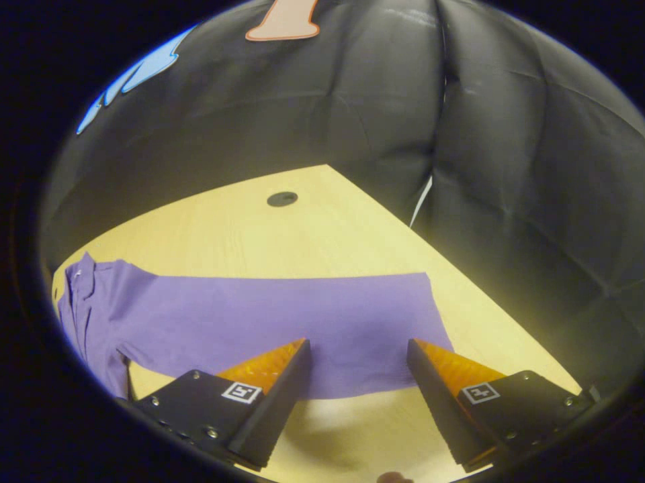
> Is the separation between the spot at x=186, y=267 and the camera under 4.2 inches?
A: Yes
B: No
B
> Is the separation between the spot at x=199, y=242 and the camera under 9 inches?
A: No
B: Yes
A
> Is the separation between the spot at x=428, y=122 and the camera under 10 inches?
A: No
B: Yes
A
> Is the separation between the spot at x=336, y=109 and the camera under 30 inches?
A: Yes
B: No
A
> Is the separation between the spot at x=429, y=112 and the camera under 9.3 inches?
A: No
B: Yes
A
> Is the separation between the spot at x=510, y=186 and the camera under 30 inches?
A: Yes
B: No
A
